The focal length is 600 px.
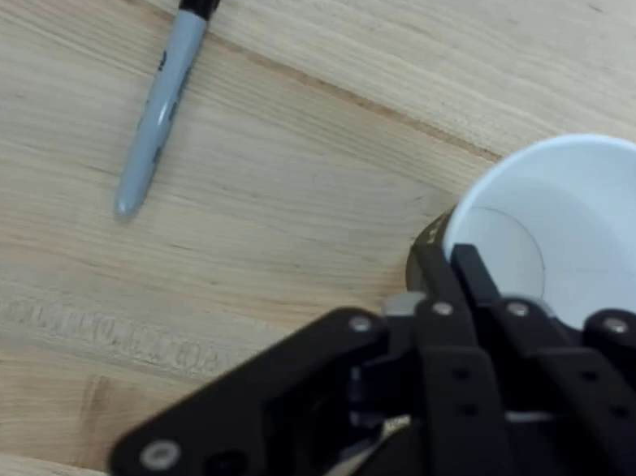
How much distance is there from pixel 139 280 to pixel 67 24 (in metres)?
0.108

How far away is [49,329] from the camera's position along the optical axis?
0.256m

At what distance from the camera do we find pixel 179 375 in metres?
0.270

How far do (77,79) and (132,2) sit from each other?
0.039 metres

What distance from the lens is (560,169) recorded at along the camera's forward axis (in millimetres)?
189

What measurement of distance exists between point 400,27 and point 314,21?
0.040 metres

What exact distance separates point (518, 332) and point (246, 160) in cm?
17.0

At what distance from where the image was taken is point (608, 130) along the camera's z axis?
0.978 ft

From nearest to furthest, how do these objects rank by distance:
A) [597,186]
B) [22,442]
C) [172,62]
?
1. [597,186]
2. [172,62]
3. [22,442]

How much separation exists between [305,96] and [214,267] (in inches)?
3.39

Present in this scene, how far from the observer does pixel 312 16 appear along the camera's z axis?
0.848ft

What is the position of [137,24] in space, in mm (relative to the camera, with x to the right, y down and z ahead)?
(-74, -88, 245)

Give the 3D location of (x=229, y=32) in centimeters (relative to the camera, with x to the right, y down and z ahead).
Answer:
(-3.7, -8.8, 25.3)

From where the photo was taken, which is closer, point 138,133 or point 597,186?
point 597,186

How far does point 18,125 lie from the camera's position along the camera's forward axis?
242 millimetres

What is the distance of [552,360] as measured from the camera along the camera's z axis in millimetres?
100

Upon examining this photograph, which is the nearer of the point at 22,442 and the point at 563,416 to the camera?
the point at 563,416

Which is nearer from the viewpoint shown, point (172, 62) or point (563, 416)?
point (563, 416)

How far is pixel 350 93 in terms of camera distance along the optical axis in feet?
0.875

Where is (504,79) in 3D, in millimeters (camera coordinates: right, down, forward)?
(89, -76, 281)

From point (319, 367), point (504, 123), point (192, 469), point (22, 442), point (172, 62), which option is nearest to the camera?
point (192, 469)

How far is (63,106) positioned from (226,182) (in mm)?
71

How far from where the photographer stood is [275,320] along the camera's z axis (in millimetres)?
276
